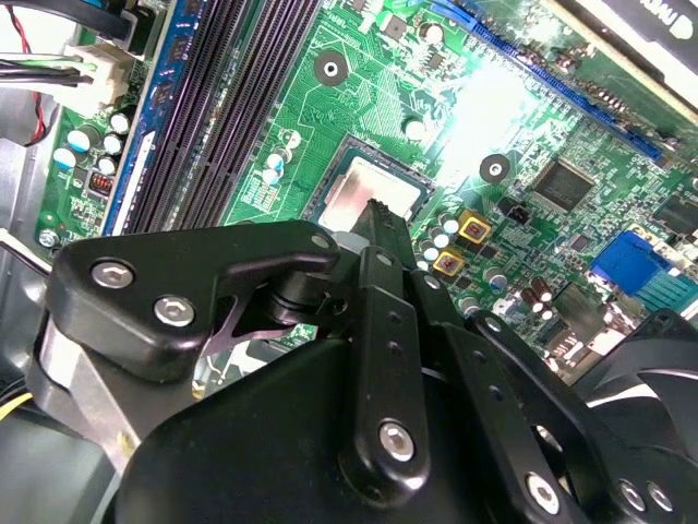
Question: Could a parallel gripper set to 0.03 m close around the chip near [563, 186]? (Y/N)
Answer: Y

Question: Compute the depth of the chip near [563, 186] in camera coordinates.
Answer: approximately 0.174 m

